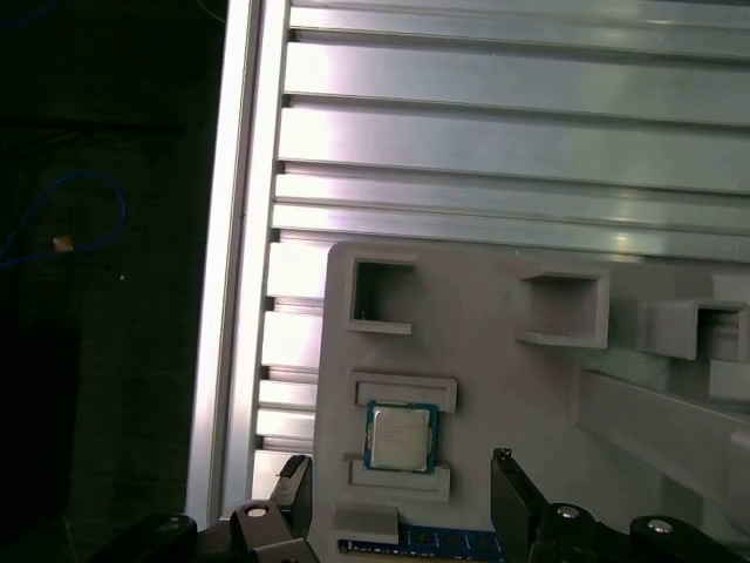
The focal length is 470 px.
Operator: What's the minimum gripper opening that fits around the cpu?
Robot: 37 mm
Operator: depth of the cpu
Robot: 243 mm
